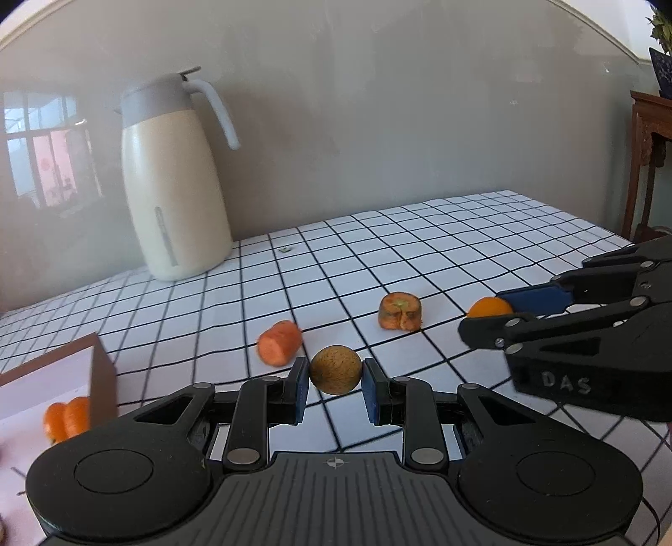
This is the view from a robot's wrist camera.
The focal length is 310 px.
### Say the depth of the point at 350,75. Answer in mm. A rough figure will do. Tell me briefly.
About 421 millimeters from the camera.

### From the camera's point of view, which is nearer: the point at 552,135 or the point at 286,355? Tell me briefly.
The point at 286,355.

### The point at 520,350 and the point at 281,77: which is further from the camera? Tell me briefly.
Probably the point at 281,77.

